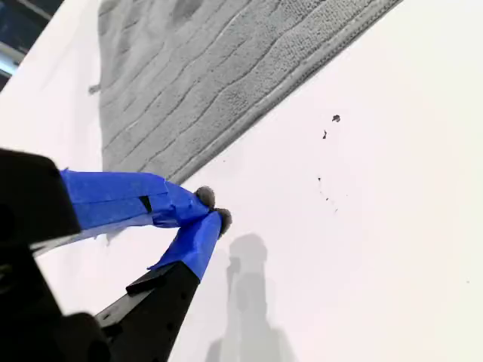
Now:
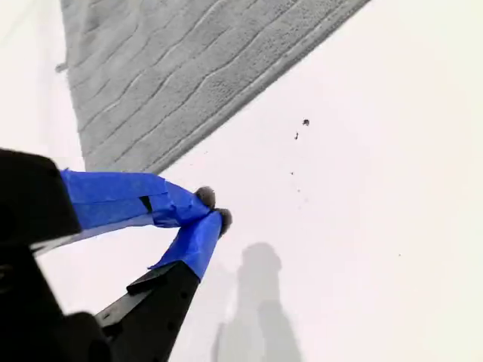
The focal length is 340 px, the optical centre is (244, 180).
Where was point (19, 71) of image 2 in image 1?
[61, 94]
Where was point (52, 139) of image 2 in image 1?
[79, 158]
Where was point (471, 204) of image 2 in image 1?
out of view
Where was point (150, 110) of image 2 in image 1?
[167, 127]
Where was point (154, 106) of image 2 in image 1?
[170, 123]
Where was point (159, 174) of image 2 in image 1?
hidden
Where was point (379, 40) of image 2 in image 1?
[413, 36]
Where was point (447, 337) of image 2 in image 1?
out of view
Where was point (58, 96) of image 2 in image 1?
[89, 116]
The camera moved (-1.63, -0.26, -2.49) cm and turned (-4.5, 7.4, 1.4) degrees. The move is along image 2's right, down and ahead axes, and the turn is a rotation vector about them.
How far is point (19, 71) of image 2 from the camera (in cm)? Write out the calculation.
In image 1: (61, 94)
Lens distortion: small
With the camera's turn undone = (61, 94) rotated by (4.5, -7.4, -1.4) degrees = (-8, 62)
Parallax in x = -8 - 19 = -27 px
Pixels from centre = -8 - 244 = -252 px
Depth = (focal length * move right - pixels from centre * move ahead) / parallax = (340 * (-1.63) - (-252) * (-2.49)) / (-27) = (-554.2 - 627.48) / (-27) = -1181.68 / (-27) = 43.8 cm
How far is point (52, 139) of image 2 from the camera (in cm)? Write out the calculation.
In image 1: (79, 158)
Lens distortion: small
With the camera's turn undone = (79, 158) rotated by (4.5, -7.4, -1.4) degrees = (18, 133)
Parallax in x = 18 - 52 = -34 px
Pixels from centre = 18 - 244 = -226 px
Depth = (focal length * move right - pixels from centre * move ahead) / parallax = (340 * (-1.63) - (-226) * (-2.49)) / (-34) = (-554.2 - 562.74) / (-34) = -1116.94 / (-34) = 32.9 cm
